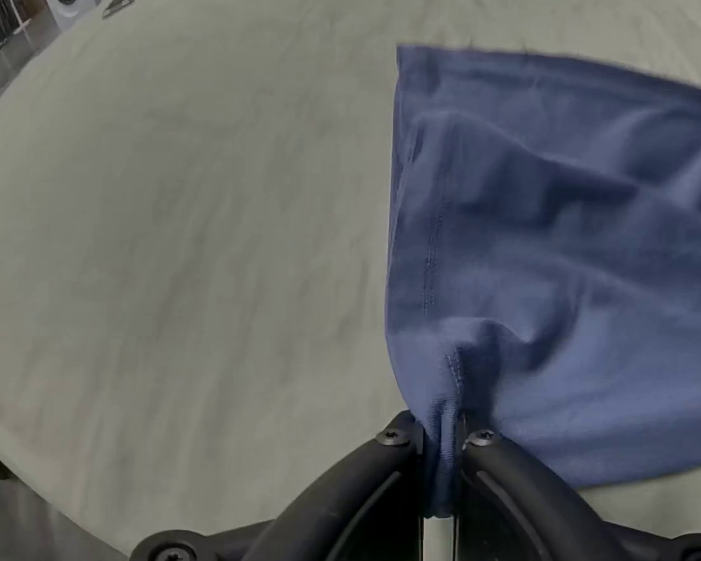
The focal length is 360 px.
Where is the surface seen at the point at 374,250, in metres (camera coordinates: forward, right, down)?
(0.168, 0.011, -0.014)

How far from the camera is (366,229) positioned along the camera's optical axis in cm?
17.3

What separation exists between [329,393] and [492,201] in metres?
0.112

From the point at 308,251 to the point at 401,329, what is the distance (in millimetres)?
60

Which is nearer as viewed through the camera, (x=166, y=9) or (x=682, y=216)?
(x=682, y=216)

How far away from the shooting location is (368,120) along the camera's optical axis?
209mm

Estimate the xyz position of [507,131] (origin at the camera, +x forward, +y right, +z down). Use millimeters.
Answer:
(187, 90, -88)

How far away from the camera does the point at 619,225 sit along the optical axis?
0.479 ft

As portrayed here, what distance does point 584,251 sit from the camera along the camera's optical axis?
0.483 feet

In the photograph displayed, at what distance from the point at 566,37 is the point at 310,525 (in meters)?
0.380

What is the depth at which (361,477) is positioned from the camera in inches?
2.95

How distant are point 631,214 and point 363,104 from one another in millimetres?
175

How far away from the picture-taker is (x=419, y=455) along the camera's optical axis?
87 mm

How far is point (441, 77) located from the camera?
0.708 ft

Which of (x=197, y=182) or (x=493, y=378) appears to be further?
(x=197, y=182)

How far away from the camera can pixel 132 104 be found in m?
0.269

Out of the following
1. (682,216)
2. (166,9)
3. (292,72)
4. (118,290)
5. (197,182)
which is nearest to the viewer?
(682,216)

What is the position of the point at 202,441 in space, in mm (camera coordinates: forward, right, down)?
(141, -66, 68)

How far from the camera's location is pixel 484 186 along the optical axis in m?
0.158

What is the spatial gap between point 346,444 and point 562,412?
3.30 inches

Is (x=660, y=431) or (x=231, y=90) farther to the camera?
(x=231, y=90)

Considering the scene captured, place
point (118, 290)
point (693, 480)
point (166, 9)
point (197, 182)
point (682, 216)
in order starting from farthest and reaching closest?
1. point (166, 9)
2. point (197, 182)
3. point (118, 290)
4. point (682, 216)
5. point (693, 480)

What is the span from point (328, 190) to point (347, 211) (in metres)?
0.018
